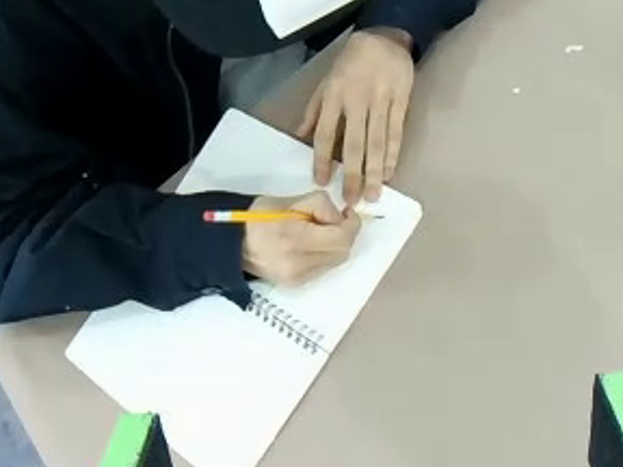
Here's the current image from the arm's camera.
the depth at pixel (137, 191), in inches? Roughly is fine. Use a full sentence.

In camera coordinates, pixel (137, 191) has a depth of 26 in.

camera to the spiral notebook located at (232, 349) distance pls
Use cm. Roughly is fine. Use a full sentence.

In camera coordinates, the spiral notebook located at (232, 349) has a depth of 65 cm.

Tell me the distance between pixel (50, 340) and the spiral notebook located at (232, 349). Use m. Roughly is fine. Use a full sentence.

In the real scene, pixel (50, 340) and the spiral notebook located at (232, 349) are separated by 0.19 m, point to point.

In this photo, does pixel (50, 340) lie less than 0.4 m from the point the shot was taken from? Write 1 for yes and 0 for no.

0

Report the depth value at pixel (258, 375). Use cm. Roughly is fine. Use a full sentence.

The z-distance from the camera to pixel (258, 375) is 64 cm.

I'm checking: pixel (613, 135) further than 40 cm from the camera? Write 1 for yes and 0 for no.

1

